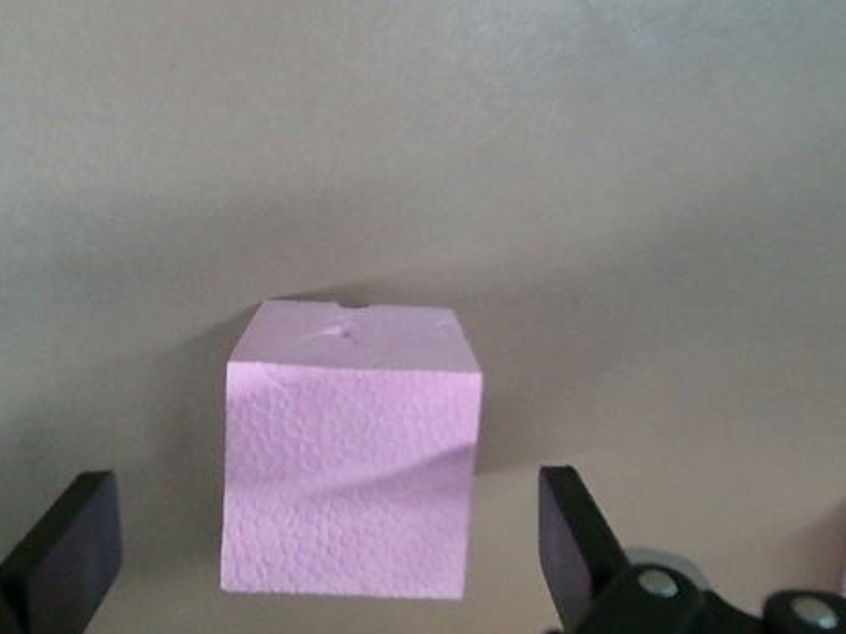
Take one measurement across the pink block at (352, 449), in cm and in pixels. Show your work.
Actual size ≈ 5.9 cm
Edge pixels: (226, 445), (475, 453)
Apparent size = sqrt((475 - 226)^2 + (453 - 445)^2) = 249 px
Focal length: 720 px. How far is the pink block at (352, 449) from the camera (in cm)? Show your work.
Distance from the camera = focal length * actual size / apparent size = 720 * 5.9 / 249 = 17.1 cm
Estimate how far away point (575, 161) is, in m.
0.222
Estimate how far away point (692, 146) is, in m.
0.222
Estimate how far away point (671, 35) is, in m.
0.217
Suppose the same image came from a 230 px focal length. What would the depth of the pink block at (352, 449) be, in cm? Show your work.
Distance from the camera = focal length * actual size / apparent size = 230 * 5.9 / 249 = 5.4 cm
